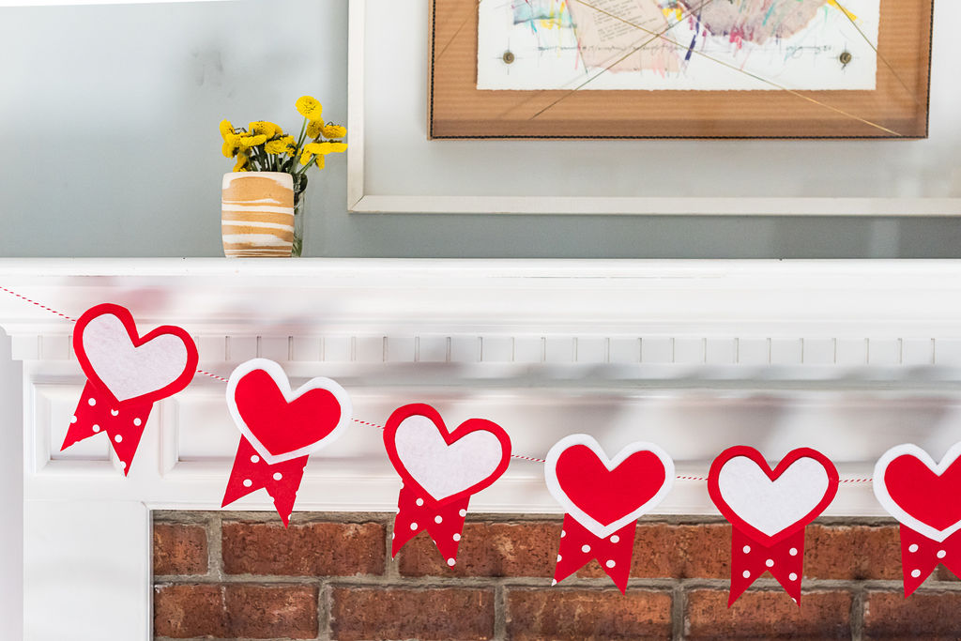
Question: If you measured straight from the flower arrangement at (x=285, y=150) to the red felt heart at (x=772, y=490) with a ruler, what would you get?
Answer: 64.8 centimeters

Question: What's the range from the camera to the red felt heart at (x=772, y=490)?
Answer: 90.6 centimeters

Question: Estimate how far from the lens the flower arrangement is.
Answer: 96.4 centimeters

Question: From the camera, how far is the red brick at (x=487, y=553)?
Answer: 102.4 centimeters

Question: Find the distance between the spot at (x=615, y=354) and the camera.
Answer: 97.9 centimeters

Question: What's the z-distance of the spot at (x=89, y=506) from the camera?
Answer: 100.7 centimeters

